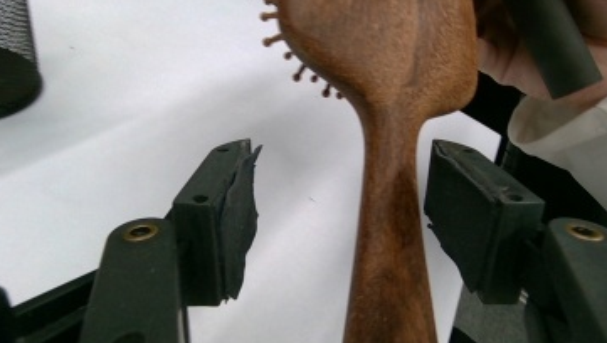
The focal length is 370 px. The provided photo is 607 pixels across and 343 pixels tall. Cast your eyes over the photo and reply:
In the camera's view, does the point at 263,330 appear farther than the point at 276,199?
No

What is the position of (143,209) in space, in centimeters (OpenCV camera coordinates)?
(-9.3, 2.2, 21.7)

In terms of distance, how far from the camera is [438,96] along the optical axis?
0.114 metres

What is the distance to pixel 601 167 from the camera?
0.231 m

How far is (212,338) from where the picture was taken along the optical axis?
0.582 ft

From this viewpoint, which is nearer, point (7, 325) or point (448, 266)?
point (7, 325)

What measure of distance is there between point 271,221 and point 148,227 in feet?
0.549

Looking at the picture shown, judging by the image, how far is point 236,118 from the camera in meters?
0.305

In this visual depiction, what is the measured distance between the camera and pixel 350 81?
108 millimetres

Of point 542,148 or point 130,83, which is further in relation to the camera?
point 130,83

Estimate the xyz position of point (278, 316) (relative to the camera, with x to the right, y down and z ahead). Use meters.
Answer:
(-0.013, 0.077, 0.195)

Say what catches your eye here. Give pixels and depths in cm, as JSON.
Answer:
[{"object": "brush handle", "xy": [390, 251], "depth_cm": 9.8}]

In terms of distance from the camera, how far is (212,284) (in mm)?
80

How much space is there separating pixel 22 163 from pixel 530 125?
334 millimetres

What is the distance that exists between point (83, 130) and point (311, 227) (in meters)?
0.164

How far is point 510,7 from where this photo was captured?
0.650 ft

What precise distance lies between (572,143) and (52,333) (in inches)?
11.31

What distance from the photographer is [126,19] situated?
1.178ft
